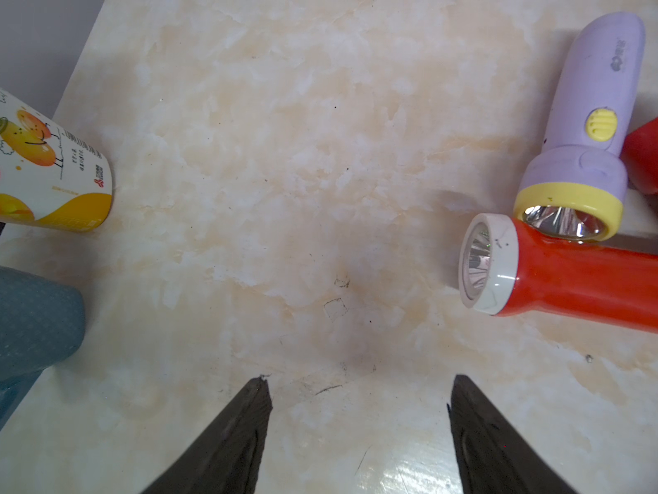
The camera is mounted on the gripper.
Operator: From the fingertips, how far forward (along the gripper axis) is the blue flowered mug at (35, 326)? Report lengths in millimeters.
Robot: 61 mm
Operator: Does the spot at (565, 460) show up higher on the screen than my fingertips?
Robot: No
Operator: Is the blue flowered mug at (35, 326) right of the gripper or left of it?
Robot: Left
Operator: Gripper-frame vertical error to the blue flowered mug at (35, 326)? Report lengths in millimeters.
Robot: Down: 28 mm
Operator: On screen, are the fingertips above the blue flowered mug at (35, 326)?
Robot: No
